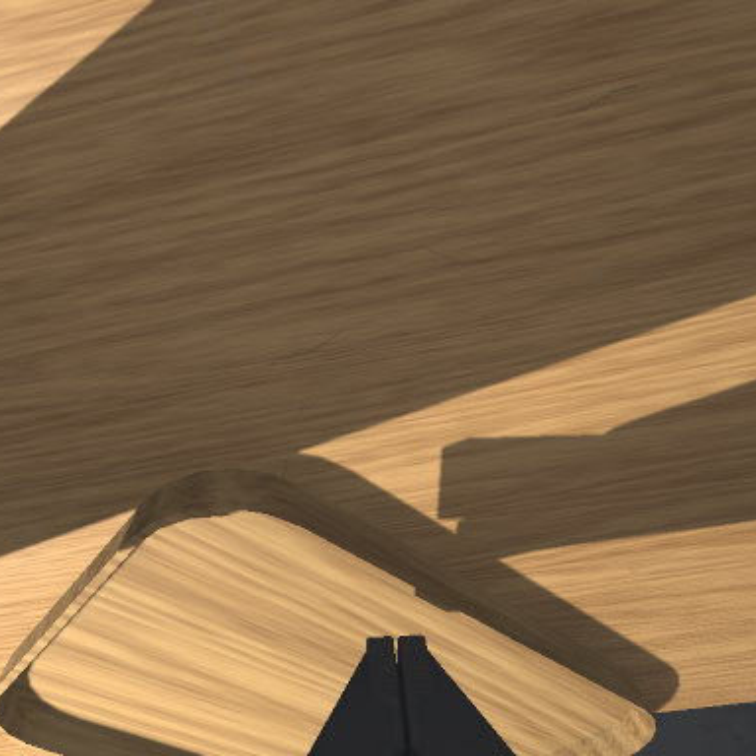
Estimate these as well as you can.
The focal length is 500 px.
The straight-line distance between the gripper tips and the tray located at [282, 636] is 5 centimeters.
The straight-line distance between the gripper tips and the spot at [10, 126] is 13 centimeters.
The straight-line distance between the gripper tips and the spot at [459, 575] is 3 centimeters.
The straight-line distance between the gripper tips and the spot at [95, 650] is 10 centimeters.
